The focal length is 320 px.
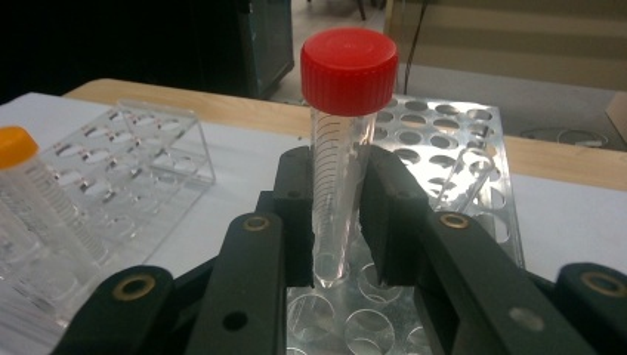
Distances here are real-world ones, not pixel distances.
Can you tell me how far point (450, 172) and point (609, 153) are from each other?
11.93 inches

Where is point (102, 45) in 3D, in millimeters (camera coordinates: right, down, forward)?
(-780, -490, 1181)

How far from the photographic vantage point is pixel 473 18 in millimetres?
1185

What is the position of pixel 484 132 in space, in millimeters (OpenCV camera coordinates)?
(122, -32, 228)

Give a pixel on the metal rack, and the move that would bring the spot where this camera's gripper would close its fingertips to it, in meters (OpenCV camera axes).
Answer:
[445,141], offset (0.082, -0.031, 0.109)

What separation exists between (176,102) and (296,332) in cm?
42.5

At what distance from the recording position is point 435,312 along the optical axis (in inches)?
2.76

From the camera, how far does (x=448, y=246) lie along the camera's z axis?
0.207ft

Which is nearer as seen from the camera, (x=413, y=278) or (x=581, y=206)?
(x=413, y=278)

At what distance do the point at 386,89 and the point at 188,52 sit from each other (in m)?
1.403

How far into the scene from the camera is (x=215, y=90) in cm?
144.8

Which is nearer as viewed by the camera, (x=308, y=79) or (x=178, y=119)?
(x=308, y=79)

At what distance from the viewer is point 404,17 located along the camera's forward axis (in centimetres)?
125.7

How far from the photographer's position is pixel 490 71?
1.290m

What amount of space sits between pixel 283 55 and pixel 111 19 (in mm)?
905

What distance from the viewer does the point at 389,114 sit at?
0.816ft

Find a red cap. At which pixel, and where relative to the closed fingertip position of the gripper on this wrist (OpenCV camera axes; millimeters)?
(349, 74), offset (-2, -25, -55)

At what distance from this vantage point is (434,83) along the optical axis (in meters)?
2.032

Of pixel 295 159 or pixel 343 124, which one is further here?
pixel 295 159
